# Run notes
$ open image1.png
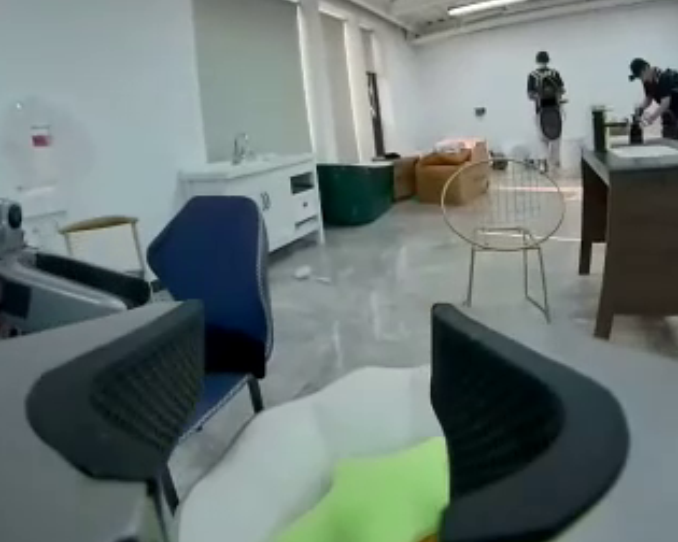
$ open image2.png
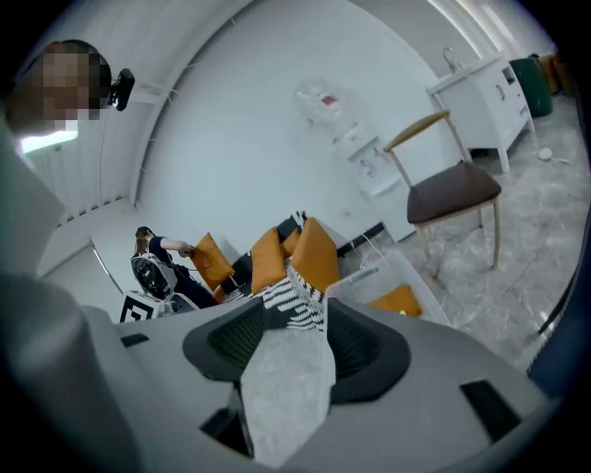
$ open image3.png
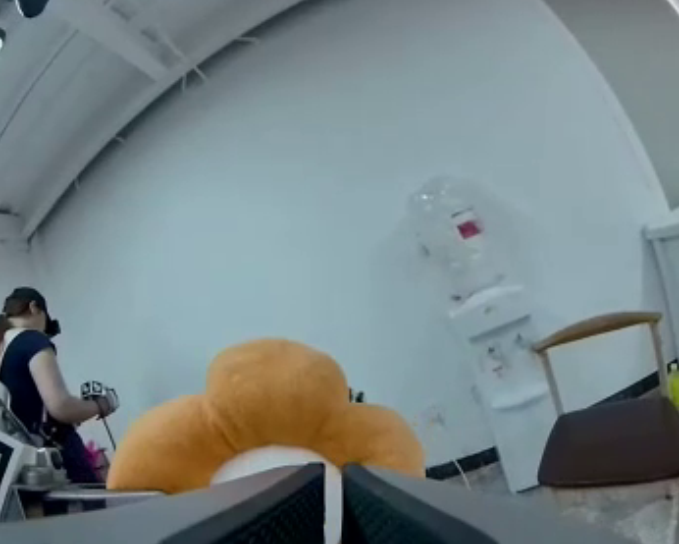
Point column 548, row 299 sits 3.7ft from the camera.
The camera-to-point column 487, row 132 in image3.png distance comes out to 4.1ft.
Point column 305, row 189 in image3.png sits 4.6ft from the camera.
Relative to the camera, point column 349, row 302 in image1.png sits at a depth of 6.2ft.
